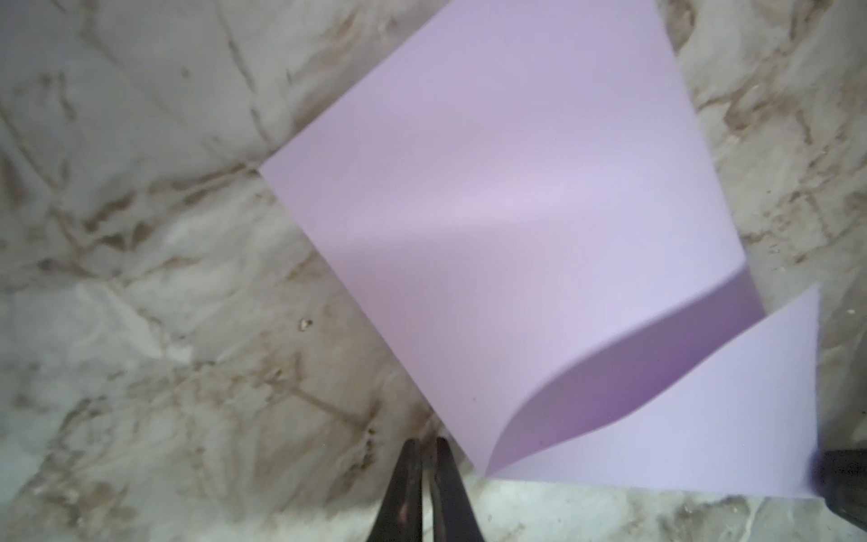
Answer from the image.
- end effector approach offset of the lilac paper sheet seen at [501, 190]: 0.026 m
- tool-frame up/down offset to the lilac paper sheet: up: 0.071 m
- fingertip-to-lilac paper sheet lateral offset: right: 0.022 m
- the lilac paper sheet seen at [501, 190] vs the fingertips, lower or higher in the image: higher
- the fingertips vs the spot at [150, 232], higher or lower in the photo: lower
